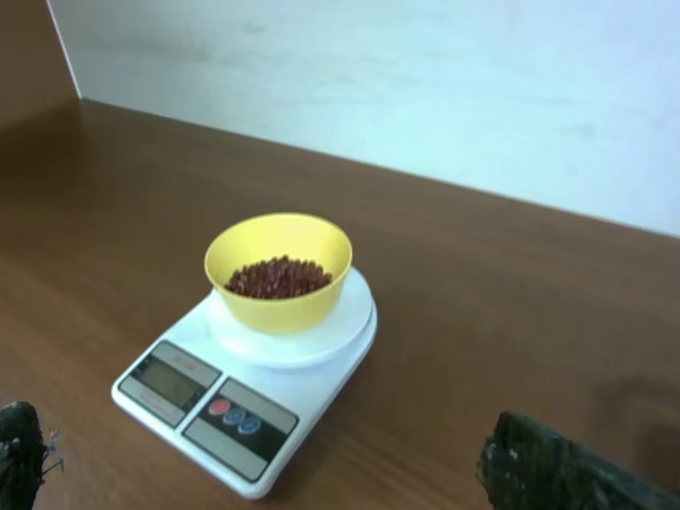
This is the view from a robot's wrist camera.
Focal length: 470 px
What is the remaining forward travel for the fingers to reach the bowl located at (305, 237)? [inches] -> 12.8 inches forward.
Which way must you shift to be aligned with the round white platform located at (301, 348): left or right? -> Right, as far as I can tell.
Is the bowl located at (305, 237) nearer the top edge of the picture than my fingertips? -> Yes.
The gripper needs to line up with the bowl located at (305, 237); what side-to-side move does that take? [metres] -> About 0.030 metres to the right, I think.
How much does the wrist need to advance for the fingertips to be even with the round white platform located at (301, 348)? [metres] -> Around 0.230 metres forward.
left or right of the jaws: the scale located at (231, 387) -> My answer: left.
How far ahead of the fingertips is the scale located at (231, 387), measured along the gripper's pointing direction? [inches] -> Approximately 8.4 inches.
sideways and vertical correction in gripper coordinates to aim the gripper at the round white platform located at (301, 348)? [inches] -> It's 0.9 inches to the right and 5.6 inches down in the gripper's frame.
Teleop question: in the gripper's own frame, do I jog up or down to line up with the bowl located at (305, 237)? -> For pointing at the bowl located at (305, 237), the required vertical shift in gripper coordinates is down.
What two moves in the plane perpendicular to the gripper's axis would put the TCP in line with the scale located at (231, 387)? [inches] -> The alignment correction needed for the scale located at (231, 387) in the tool frame is 1.2 inches to the left and 6.6 inches down.
